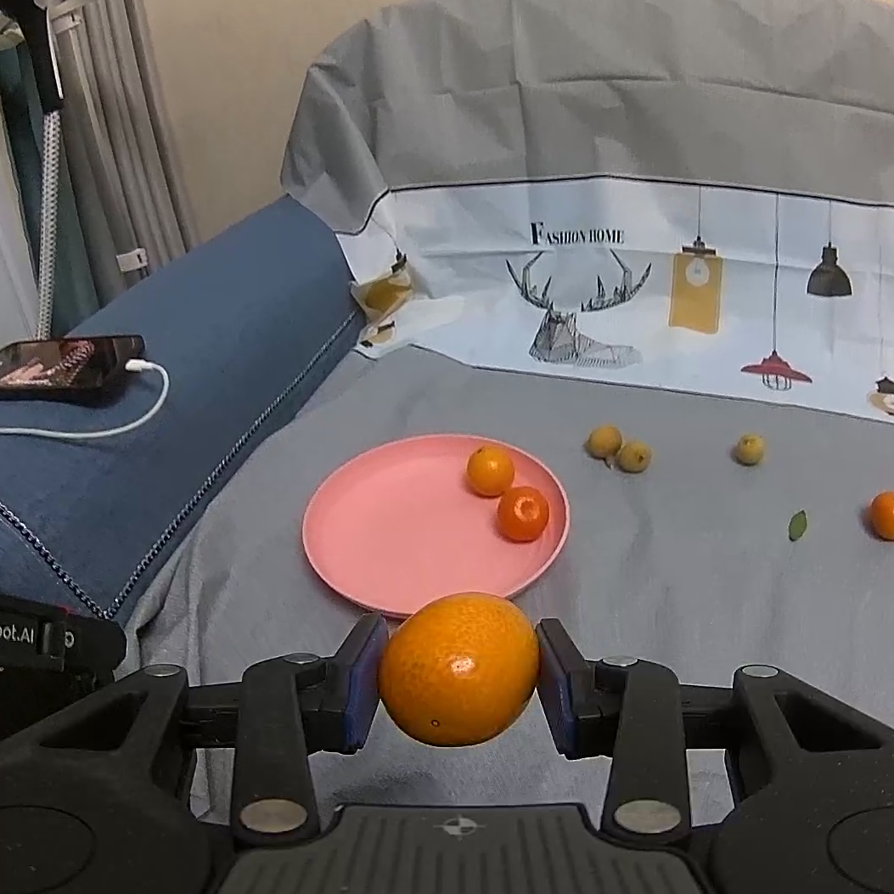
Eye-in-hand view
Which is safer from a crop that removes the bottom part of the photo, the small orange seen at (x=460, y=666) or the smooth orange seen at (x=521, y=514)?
the smooth orange
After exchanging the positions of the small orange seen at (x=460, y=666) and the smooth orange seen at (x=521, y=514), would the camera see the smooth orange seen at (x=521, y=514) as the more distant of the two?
no
